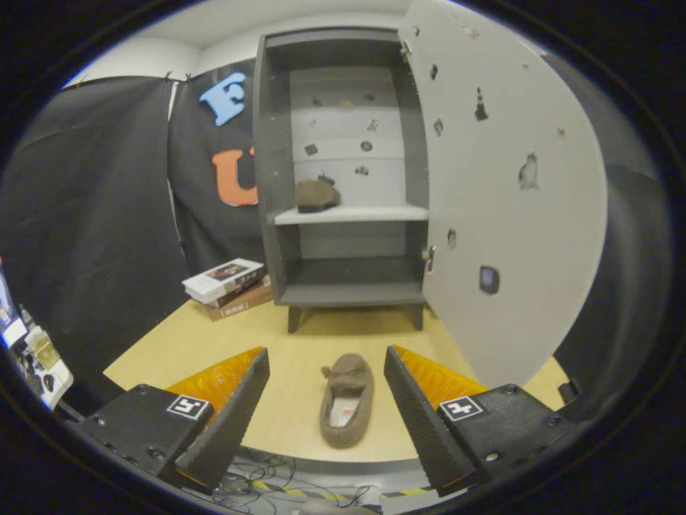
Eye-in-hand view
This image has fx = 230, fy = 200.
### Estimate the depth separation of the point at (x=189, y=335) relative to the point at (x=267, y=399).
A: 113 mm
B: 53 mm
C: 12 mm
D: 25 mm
A

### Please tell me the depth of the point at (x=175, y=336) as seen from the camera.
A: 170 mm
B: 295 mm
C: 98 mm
B

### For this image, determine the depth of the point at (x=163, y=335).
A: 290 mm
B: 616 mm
A

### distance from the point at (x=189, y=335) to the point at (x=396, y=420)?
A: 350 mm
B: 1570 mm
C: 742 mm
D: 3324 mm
A

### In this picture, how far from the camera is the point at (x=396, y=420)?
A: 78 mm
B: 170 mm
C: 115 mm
B

